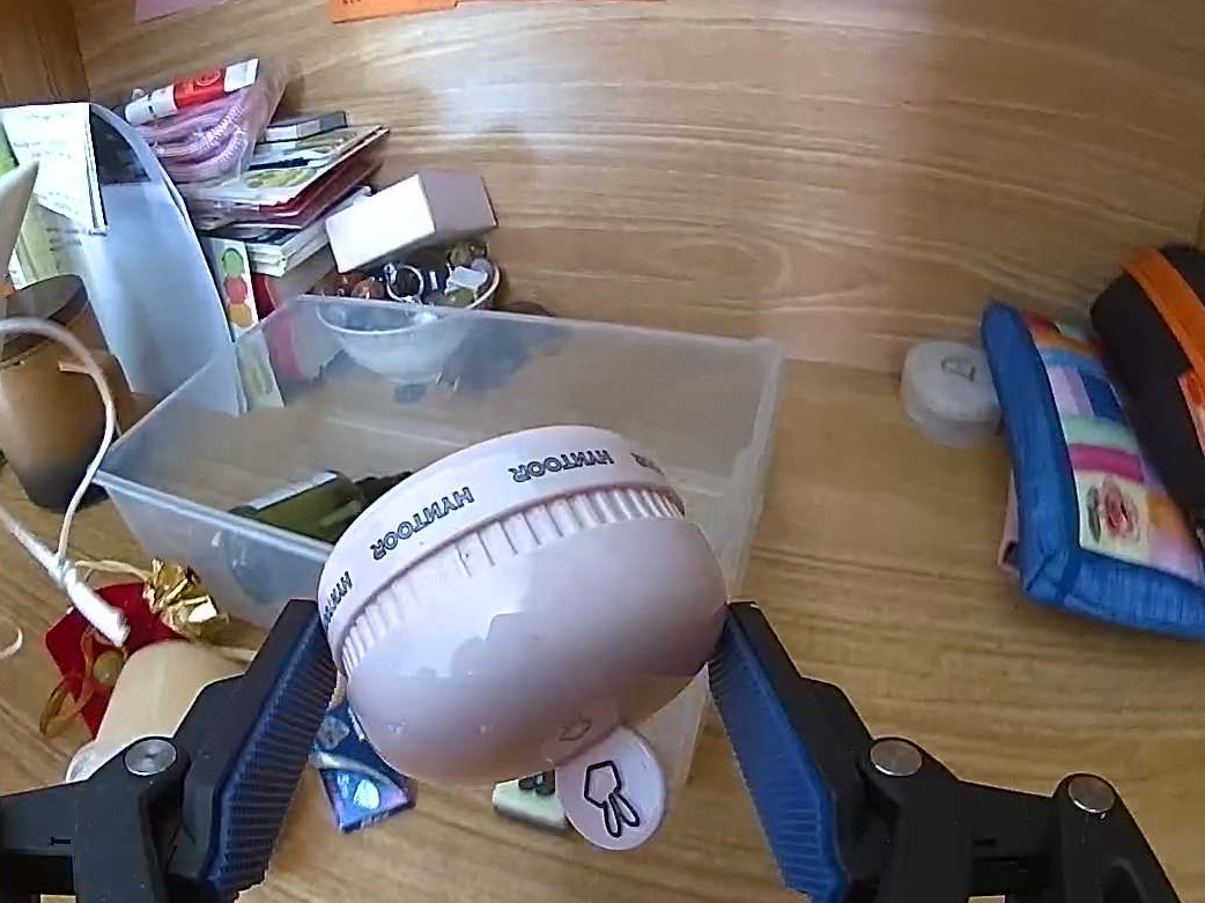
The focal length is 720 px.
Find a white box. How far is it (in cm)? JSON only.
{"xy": [435, 205], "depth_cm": 36.8}
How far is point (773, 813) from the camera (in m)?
0.08
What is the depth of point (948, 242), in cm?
32.9
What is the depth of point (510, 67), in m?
0.37
